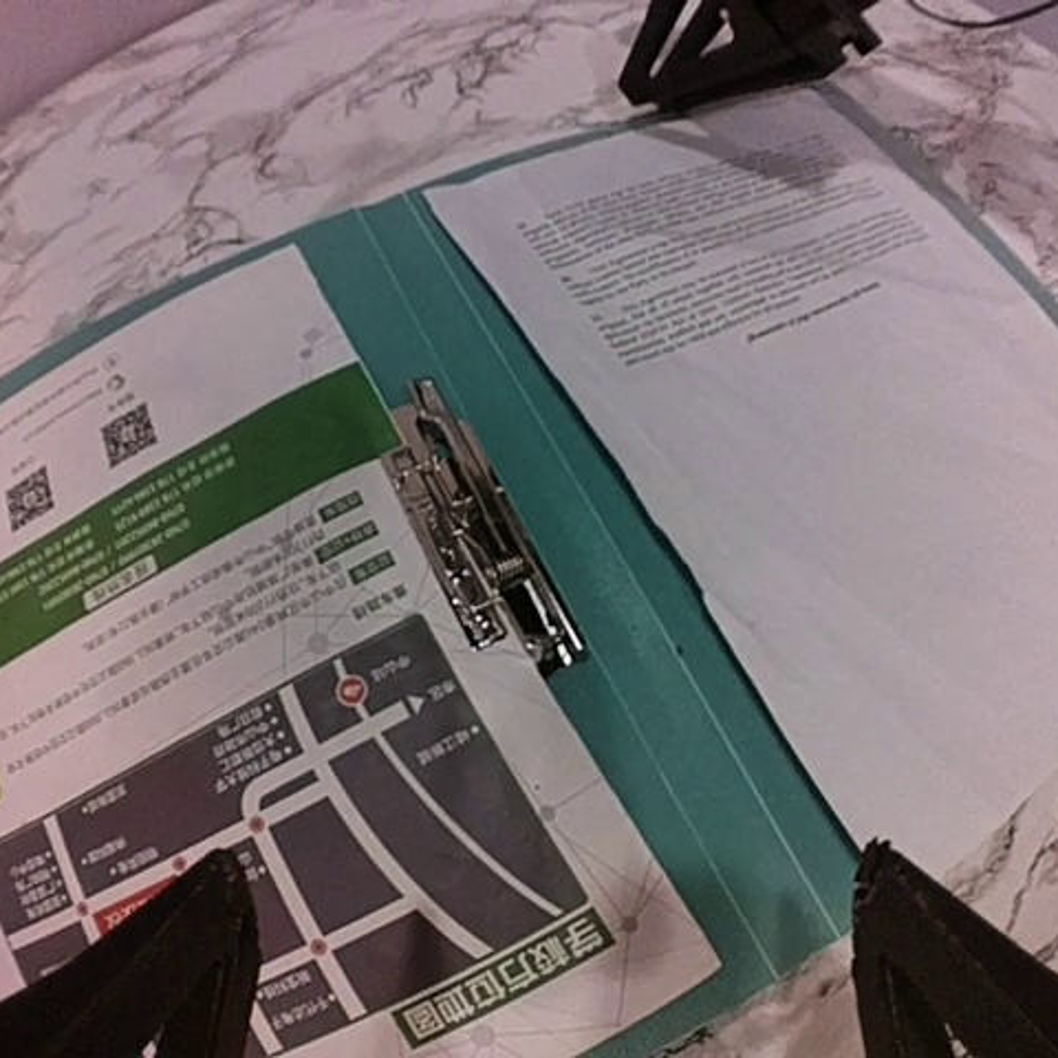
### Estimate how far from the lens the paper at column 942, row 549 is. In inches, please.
8.7 inches.

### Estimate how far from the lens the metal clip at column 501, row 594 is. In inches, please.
8.4 inches.

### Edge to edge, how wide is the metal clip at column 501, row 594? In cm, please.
2.9 centimetres.

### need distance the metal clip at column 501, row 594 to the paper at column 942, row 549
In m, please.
0.141 metres.

